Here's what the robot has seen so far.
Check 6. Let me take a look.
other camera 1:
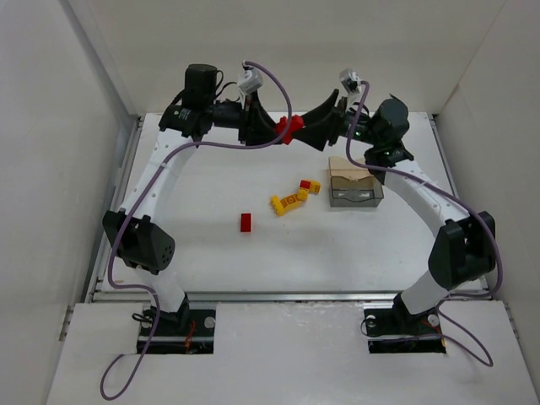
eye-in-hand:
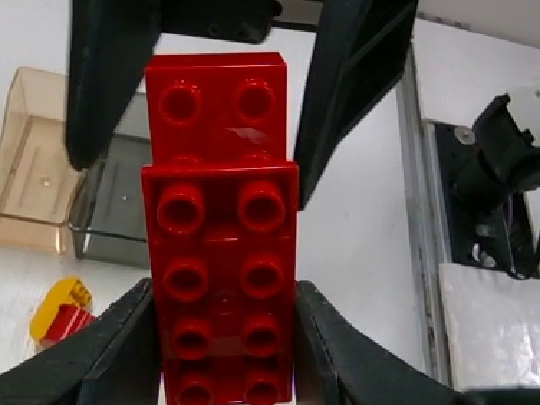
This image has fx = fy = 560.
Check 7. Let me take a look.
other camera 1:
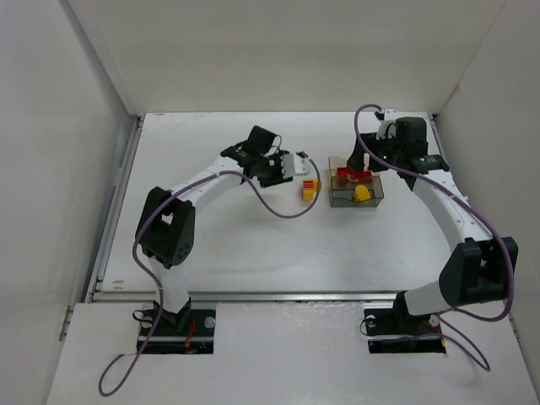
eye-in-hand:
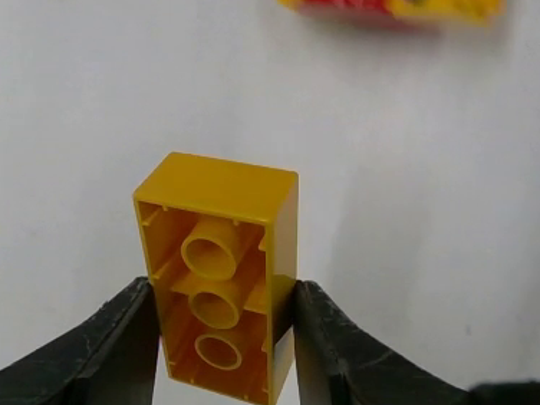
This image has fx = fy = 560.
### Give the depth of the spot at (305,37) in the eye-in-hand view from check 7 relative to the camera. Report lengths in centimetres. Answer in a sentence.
The depth of the spot at (305,37) in the eye-in-hand view from check 7 is 24.1 centimetres.

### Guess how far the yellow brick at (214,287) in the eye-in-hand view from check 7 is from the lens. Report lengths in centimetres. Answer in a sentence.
The camera depth at the yellow brick at (214,287) in the eye-in-hand view from check 7 is 12.5 centimetres.

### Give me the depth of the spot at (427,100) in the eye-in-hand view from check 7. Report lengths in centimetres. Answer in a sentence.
The spot at (427,100) in the eye-in-hand view from check 7 sits 22.8 centimetres from the camera.

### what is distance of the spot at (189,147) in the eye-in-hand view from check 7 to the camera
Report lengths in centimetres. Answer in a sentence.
The spot at (189,147) in the eye-in-hand view from check 7 has a depth from the camera of 26.8 centimetres.

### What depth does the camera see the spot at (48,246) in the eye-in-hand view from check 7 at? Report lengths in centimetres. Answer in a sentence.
The distance between the camera and the spot at (48,246) in the eye-in-hand view from check 7 comes out to 30.8 centimetres.

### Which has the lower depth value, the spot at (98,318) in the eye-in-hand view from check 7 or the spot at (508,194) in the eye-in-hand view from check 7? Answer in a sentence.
Between the spot at (508,194) in the eye-in-hand view from check 7 and the spot at (98,318) in the eye-in-hand view from check 7, the nearer to the camera turns out to be the spot at (98,318) in the eye-in-hand view from check 7.

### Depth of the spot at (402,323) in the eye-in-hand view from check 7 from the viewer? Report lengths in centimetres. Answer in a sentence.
The distance between the camera and the spot at (402,323) in the eye-in-hand view from check 7 comes out to 24.7 centimetres.

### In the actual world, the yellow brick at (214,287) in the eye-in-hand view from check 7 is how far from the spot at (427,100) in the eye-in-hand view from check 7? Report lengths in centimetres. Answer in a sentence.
Measured in 3D, the distance from the yellow brick at (214,287) in the eye-in-hand view from check 7 to the spot at (427,100) in the eye-in-hand view from check 7 is 14.1 centimetres.

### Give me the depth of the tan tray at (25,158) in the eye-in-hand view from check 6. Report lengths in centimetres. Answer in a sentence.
Relative to the camera, the tan tray at (25,158) in the eye-in-hand view from check 6 sits at a depth of 54.5 centimetres.

